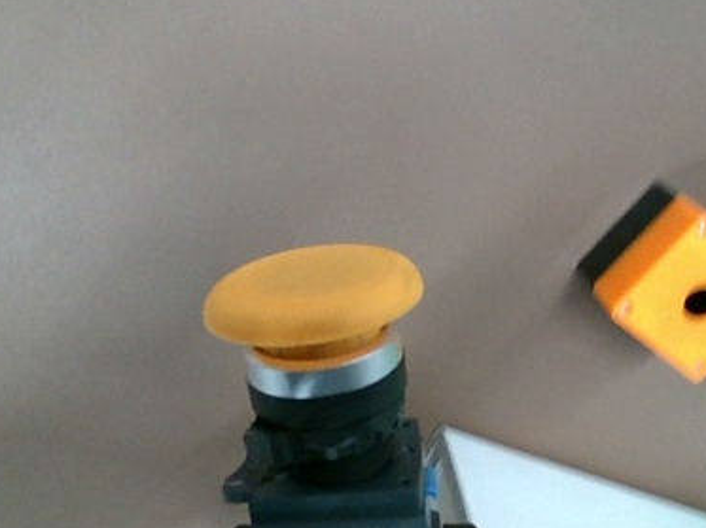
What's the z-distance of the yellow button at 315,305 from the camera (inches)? The estimated depth of the yellow button at 315,305 from the camera is 5.1in.
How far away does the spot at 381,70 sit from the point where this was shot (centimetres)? The spot at 381,70 appears at a camera distance of 40.0cm.
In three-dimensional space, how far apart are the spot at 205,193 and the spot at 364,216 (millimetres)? Going straight from the spot at 205,193 to the spot at 364,216 covers 91mm.
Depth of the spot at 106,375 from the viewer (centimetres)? The distance from the camera to the spot at 106,375 is 47.0cm.
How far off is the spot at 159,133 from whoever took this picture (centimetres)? The range from the camera to the spot at 159,133 is 40.9cm.
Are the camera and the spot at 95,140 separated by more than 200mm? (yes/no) yes
